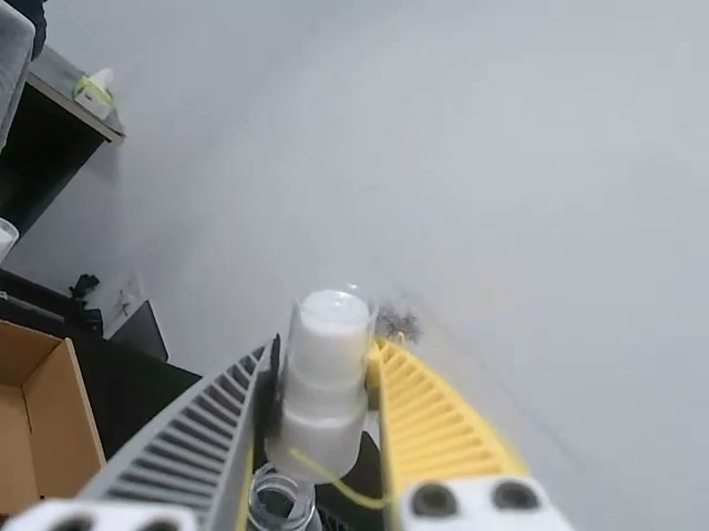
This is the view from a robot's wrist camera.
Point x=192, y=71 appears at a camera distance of 1.541 m.
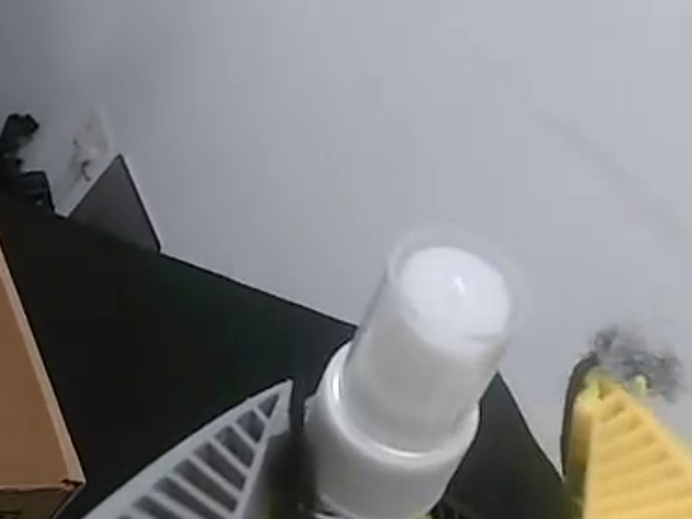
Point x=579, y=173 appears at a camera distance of 0.921 m.
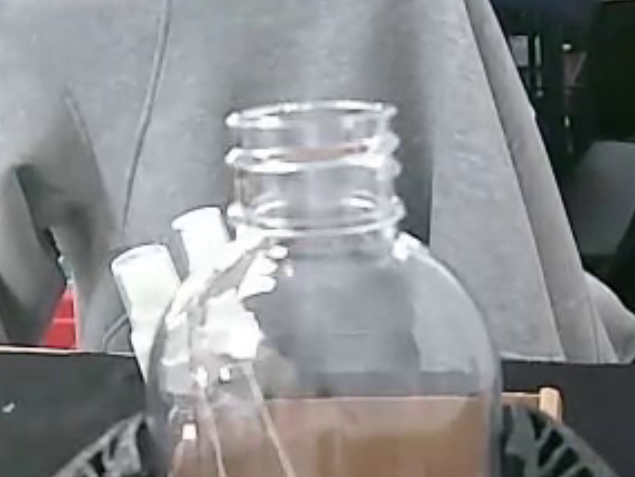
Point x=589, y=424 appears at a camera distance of 0.418 m.
